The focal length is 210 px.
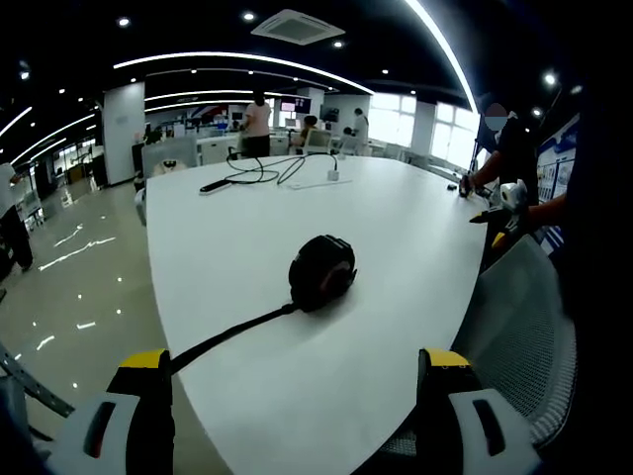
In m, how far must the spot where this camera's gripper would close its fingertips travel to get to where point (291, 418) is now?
0.109

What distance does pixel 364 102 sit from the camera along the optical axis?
16.086 ft

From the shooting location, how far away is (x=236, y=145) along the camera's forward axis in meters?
3.003

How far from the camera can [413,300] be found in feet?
0.953

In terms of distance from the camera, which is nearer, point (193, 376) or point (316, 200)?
point (193, 376)

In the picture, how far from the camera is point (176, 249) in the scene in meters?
0.349

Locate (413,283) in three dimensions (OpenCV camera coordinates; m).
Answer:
(0.196, 0.060, 0.323)

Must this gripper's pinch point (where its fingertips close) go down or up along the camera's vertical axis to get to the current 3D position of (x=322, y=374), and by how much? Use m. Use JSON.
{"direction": "down", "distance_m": 0.075}

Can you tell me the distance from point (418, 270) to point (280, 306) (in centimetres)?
26.9

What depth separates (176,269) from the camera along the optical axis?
11.98 inches

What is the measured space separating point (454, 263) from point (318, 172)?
2.246ft

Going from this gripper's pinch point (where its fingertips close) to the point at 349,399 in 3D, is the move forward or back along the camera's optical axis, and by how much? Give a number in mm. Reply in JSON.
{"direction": "forward", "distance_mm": 53}

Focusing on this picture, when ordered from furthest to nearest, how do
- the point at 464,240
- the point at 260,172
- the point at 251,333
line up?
the point at 260,172 > the point at 464,240 > the point at 251,333

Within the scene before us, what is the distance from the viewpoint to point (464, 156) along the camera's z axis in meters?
3.424

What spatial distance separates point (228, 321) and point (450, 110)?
5.919 m

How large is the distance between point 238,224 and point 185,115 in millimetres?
6969

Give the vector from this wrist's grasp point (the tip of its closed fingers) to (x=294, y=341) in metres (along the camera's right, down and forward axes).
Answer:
(-0.012, 0.049, 0.110)

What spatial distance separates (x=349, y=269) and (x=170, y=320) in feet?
0.823

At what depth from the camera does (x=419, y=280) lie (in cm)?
33.0

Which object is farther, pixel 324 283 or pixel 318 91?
pixel 318 91

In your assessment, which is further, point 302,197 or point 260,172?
point 260,172

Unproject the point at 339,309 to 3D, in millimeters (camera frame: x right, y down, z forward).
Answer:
(52, 82, 272)

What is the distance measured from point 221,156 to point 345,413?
10.966 feet

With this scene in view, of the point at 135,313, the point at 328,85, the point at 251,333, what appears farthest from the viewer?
the point at 328,85

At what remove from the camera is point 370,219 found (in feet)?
1.711

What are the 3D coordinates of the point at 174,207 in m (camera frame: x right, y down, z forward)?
(-0.361, -0.119, 0.506)

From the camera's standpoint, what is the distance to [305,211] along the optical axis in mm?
524
